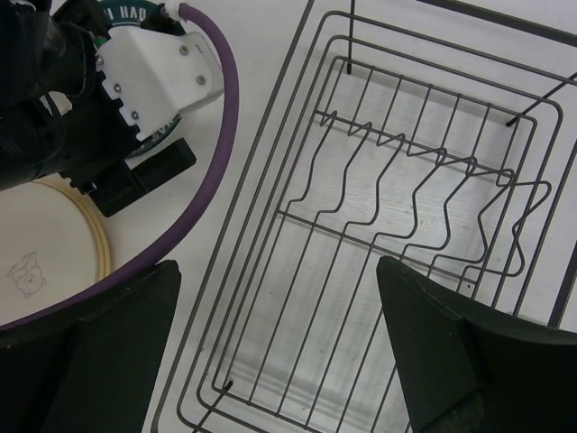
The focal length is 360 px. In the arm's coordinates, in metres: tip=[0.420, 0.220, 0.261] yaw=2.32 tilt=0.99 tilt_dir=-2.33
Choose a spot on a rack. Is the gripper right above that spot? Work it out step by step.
Rack: at (406, 163)
Spot straight below the gripper: (306, 262)
Gap right in the image ≈ 0.105 m
Gap up in the image ≈ 0.101 m
Image right, in the arm's axes = (cos(yaw), sin(yaw)) = (cos(2.32), sin(2.32)) = (-0.681, 0.732)
Image up, in the arm's axes = (-sin(yaw), cos(yaw)) = (-0.732, -0.681)
Move = gap right × image right + gap up × image up = 0.105 × (-0.681, 0.732) + 0.101 × (-0.732, -0.681) = (-0.145, 0.008) m
Target = tip + move = (0.420, 0.220) + (-0.145, 0.008) = (0.275, 0.228) m
Distance to move = √((-0.145)² + 0.008²) = 0.145 m
Lined up (within 0.02 m)? 0.145 ≥ 0.02, so no
